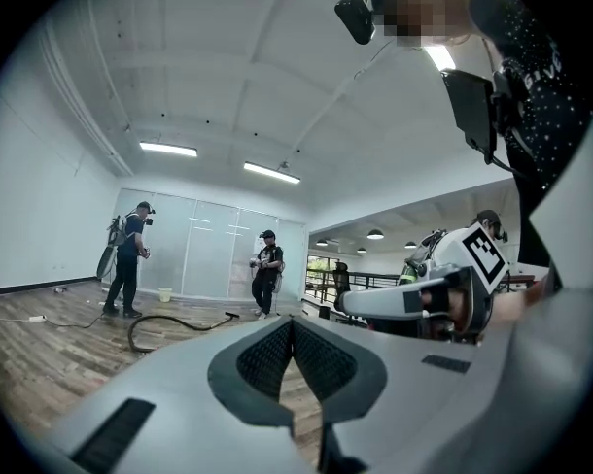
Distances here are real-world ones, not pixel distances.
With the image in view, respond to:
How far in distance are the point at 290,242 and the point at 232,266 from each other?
1.845 m

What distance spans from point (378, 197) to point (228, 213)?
3.655 metres

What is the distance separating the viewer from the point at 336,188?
3994mm

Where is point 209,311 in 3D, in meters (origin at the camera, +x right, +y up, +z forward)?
(-1.763, -1.510, 2.507)

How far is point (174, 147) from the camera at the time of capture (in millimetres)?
2068

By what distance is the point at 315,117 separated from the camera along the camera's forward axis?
2107 millimetres

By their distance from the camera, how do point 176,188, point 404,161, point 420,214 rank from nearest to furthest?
1. point 404,161
2. point 176,188
3. point 420,214

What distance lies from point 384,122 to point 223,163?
13.792 ft

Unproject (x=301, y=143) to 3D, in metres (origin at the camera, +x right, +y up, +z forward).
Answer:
(0.140, 2.271, 3.216)

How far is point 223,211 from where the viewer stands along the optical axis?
3669mm

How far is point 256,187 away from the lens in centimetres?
418.8

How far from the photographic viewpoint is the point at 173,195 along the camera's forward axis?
306.6cm

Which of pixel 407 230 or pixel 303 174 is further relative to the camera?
pixel 407 230

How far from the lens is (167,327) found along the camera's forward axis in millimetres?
1459

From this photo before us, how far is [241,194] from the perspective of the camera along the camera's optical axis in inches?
156.06

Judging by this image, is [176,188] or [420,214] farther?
[420,214]

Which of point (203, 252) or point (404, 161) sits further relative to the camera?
point (203, 252)

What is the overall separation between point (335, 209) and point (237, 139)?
304.4cm

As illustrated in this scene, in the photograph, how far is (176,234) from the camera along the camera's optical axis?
304.2 centimetres

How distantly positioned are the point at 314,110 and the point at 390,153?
176.0cm

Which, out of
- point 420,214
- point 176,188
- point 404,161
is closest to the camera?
point 404,161

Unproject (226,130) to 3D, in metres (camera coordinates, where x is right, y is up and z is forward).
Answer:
(-1.619, 2.505, 2.799)

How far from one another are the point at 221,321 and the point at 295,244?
3.059 metres
